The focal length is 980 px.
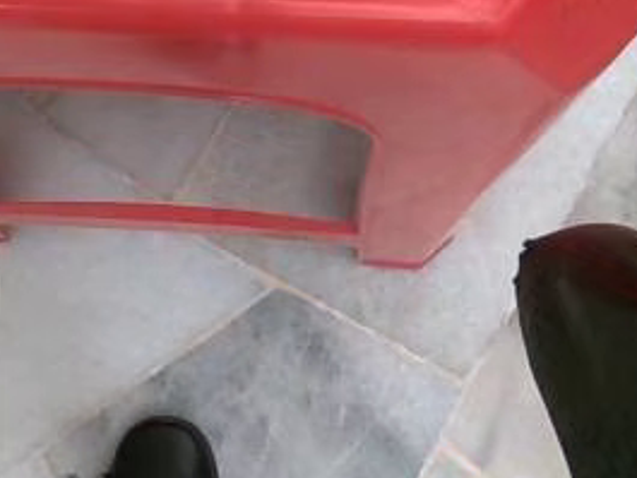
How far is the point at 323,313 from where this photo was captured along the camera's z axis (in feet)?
2.08

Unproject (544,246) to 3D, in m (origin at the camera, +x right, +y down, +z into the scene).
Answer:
(0.023, 0.001, 0.103)

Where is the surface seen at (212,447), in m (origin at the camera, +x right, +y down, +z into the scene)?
(-0.070, 0.135, 0.626)

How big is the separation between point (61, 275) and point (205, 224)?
168mm

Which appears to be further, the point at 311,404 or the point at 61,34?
the point at 311,404

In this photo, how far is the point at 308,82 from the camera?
9.01 inches

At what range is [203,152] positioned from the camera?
63.3cm

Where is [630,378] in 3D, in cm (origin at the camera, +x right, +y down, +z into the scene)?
(2.5, 1.1, 8.3)

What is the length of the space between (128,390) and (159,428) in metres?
0.04

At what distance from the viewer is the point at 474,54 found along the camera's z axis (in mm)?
205

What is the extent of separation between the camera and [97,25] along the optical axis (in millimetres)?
195

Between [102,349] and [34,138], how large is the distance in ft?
0.48

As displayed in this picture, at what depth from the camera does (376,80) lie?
22.6 cm

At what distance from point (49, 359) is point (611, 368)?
578 millimetres

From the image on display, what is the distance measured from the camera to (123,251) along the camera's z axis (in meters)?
0.63

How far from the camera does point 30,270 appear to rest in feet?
2.05

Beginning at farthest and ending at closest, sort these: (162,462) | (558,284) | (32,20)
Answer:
(162,462)
(32,20)
(558,284)

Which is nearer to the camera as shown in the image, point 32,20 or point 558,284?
point 558,284

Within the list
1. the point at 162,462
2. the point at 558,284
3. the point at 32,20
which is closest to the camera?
the point at 558,284

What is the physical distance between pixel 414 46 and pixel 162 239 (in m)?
0.45

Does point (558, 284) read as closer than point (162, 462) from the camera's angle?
Yes

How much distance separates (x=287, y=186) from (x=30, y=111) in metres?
0.18

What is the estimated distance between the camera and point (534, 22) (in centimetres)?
20.7
